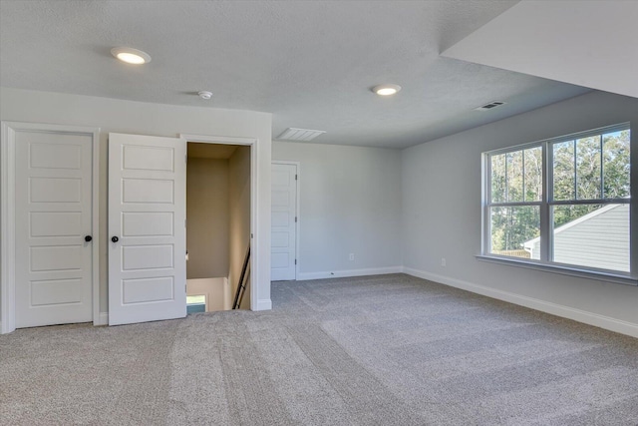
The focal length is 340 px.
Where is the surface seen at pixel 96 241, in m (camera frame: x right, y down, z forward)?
(-2.35, 0.30, 3.62)

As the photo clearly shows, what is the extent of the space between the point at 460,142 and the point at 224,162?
4364 mm

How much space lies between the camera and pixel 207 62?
2.78 meters

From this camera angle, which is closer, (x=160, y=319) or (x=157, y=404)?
(x=157, y=404)

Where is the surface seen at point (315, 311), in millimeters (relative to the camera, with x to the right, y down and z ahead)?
(-42, 1177, 4090)

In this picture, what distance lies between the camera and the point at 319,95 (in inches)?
141

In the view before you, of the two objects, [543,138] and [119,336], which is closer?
[119,336]

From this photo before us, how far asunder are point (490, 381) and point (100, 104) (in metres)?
4.39

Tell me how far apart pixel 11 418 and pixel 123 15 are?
2472 mm

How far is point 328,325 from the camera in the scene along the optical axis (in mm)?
3598

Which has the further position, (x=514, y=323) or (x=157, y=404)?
(x=514, y=323)

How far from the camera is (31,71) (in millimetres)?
2941

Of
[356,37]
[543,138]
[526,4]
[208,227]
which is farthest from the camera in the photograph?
[208,227]

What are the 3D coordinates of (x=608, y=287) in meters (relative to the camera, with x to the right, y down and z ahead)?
(2.91, 0.75, 3.44)

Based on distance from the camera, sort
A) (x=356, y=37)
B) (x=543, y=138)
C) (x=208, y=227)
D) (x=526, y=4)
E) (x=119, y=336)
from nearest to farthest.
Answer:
(x=526, y=4), (x=356, y=37), (x=119, y=336), (x=543, y=138), (x=208, y=227)

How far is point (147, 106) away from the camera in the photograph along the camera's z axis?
3.77m

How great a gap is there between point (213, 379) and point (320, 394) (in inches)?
30.6

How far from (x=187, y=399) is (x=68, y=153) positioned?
9.49ft

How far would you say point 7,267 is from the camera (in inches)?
132

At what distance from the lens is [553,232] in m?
4.05

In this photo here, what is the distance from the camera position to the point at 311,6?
2014mm

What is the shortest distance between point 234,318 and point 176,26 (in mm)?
2861

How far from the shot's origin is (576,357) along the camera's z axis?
2.80m
